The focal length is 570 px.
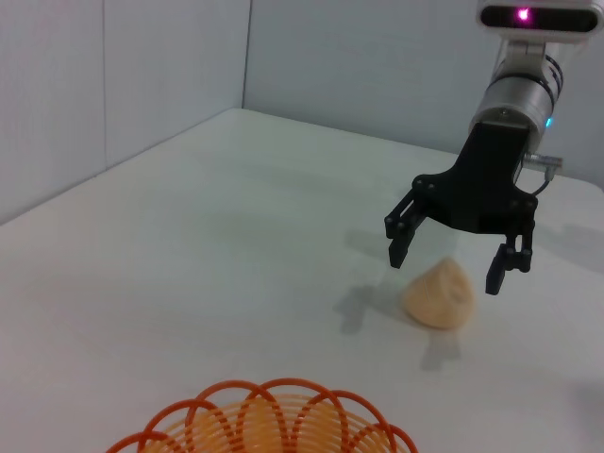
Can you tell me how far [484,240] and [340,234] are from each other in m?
0.16

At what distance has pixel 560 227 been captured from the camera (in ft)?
2.27

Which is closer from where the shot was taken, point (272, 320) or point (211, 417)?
point (211, 417)

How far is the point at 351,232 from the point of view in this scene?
59.5 cm

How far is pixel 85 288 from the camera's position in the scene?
444mm

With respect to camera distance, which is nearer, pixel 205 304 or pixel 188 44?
pixel 205 304

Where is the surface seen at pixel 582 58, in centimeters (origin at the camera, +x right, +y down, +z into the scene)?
(38.5, -22.9, 77.9)

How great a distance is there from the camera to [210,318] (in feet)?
1.42

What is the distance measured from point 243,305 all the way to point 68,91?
0.27 meters

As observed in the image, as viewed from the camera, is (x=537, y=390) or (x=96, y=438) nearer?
(x=96, y=438)

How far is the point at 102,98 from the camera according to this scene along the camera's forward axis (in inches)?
23.11

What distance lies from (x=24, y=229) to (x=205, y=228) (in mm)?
157

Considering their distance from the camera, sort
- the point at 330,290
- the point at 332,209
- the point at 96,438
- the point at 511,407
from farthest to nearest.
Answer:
the point at 332,209 → the point at 330,290 → the point at 511,407 → the point at 96,438

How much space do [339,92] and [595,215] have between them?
0.39 metres

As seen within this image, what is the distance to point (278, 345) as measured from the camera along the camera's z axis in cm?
41.6

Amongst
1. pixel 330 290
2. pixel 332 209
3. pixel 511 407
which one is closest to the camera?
pixel 511 407

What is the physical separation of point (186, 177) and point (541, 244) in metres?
0.40

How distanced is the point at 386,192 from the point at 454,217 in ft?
0.99

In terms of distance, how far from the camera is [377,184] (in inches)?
28.62

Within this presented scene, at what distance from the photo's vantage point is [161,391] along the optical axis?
36.0cm

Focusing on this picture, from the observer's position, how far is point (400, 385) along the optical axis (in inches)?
15.65

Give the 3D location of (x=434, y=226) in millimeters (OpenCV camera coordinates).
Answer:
(154, -3, 641)

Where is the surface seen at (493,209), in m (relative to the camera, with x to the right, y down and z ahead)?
(0.134, -0.013, 0.392)
